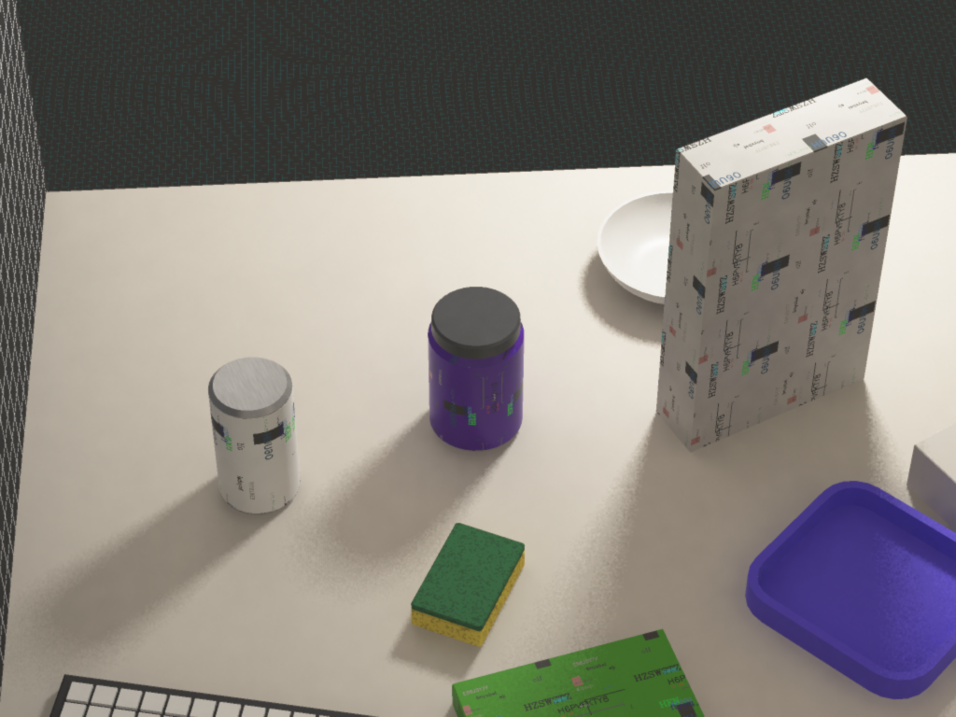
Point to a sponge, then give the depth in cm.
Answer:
(468, 584), 187.7 cm

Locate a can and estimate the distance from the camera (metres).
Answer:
(254,434), 1.889 metres

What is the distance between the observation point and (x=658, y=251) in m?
2.173

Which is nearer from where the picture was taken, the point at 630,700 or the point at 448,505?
the point at 630,700

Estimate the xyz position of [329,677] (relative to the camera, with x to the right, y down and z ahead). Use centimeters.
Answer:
(-11.3, 24.3, 184.7)

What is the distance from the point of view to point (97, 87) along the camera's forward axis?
365.8cm

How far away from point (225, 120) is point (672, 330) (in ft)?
5.789

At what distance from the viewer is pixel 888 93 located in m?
3.648

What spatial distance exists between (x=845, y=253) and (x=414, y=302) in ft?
1.322

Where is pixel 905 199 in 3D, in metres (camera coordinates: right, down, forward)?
(0.393, -0.146, 2.228)

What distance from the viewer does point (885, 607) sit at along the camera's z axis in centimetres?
189.1

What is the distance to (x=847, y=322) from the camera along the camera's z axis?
2.000 meters

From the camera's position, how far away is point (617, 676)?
5.966 ft

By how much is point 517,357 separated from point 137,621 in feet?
1.203

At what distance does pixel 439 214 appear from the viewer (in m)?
2.214

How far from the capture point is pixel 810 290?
194.5cm

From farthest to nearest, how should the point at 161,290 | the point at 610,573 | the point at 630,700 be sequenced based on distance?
the point at 161,290, the point at 610,573, the point at 630,700

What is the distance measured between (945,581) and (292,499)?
1.723ft

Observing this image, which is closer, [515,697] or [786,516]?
[515,697]
